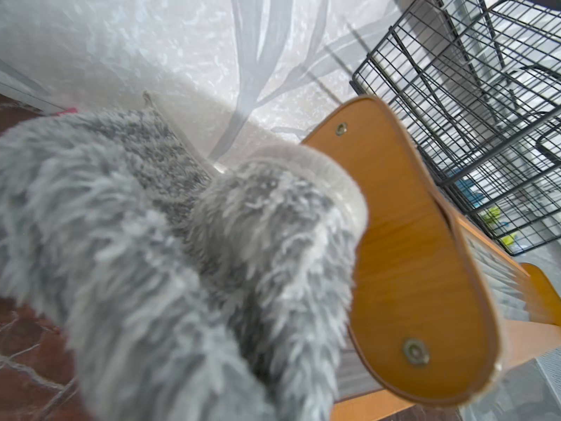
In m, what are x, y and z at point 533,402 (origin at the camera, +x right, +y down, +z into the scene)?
(0.632, 0.452, 0.644)

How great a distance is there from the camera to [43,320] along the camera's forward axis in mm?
212

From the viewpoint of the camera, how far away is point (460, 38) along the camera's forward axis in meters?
0.298

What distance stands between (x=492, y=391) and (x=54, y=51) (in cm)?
115.1

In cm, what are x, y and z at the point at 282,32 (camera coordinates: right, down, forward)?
(0.2, -20.6, 29.1)

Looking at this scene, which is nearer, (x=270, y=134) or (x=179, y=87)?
(x=179, y=87)

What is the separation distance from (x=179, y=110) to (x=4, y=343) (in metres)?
0.310

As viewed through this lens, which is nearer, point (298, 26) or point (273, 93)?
point (298, 26)

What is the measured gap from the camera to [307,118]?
409 millimetres

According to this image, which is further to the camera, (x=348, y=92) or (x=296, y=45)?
(x=348, y=92)

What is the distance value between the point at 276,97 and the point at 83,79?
26.0cm

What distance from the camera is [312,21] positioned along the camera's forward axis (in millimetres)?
291

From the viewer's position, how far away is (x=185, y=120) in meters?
0.362

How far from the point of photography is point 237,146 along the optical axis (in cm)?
42.4

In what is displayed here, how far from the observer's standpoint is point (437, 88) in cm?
36.4

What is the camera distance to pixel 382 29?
318 millimetres

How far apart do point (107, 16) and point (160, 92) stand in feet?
0.295
